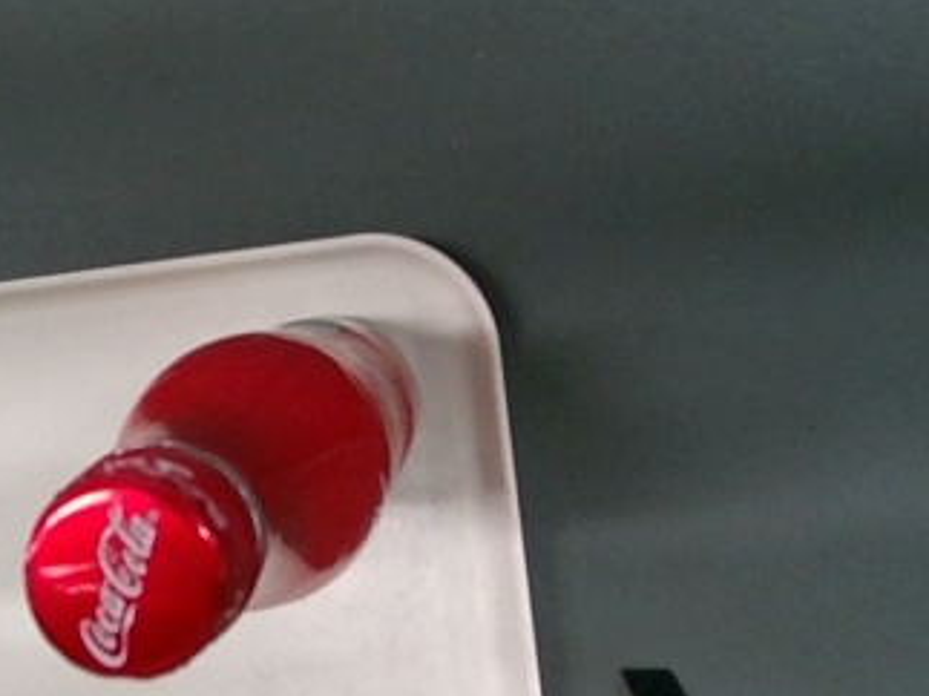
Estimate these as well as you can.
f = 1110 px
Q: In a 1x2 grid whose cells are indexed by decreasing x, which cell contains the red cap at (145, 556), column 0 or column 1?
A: column 1
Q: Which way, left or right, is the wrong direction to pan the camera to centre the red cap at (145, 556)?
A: right
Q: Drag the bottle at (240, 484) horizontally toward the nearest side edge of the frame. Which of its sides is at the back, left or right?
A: right
